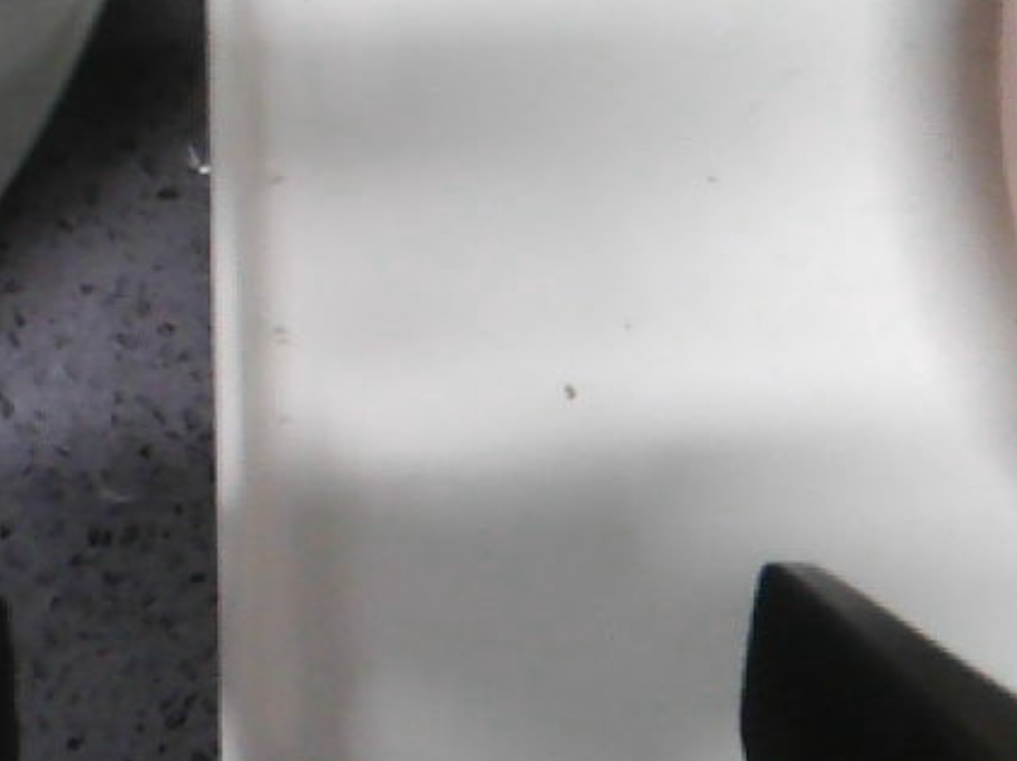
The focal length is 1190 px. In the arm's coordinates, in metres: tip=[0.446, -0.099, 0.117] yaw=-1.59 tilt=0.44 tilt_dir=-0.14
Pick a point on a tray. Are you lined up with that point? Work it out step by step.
Tray: pixel (624, 298)
Spot straight below the gripper: (345, 591)
Gap right in the picture ≈ 0.040 m
Gap up in the picture ≈ 0.042 m
Picture right, in the arm's axes = (cos(yaw), sin(yaw)) = (cos(-1.59), sin(-1.59)) = (-0.019, -1.000)
Picture up, in the arm's axes = (-sin(yaw), cos(yaw)) = (1.000, -0.019)
Move = gap right × picture right + gap up × picture up = 0.040 × (-0.019, -1.000) + 0.042 × (1.000, -0.019) = (0.041, -0.041) m
New position = tip + move = (0.446, -0.099) + (0.041, -0.041) = (0.487, -0.140) m
Length of the move = √(0.041² + (-0.041)²) = 0.058 m
Lined up (within 0.02 m)? 0.058 ≥ 0.02, so no
